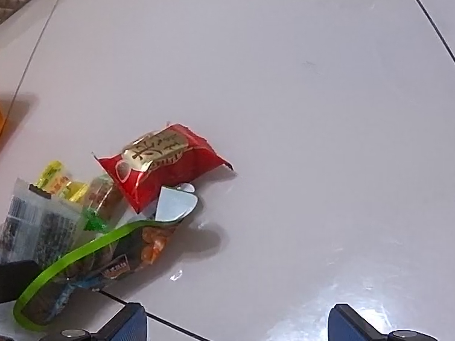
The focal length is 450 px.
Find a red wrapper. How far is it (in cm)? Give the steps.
Pixel: (172, 156)
Endpoints: (117, 185), (206, 142)
Size in pixels = √((206 - 117)² + (185 - 142)²) = 99 px
Physical size ≈ 5.3 cm
Depth = focal length · physical size / size in pixels = 450 · 5.3 / 99 = 24.1 cm
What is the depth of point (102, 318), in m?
0.234
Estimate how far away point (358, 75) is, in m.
0.264
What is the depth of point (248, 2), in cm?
34.5
